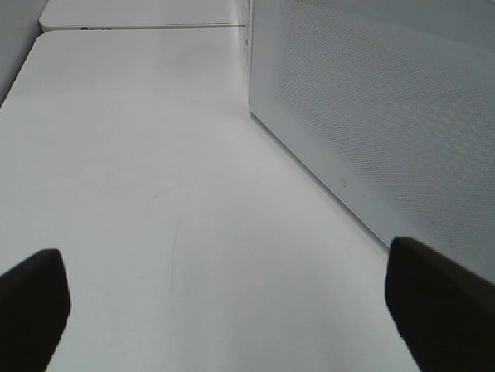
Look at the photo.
How far in front of the tool tip does the microwave seen at [378, 108] sit along the gripper's axis, ignoring sideways offset in inches? A rough figure will do.
Answer: 10
what's the in-plane offset to the microwave seen at [378, 108] from the tool tip's line
Give it in inches. A rough figure will do. Count left and down as positive.
Answer: [-5, +0]
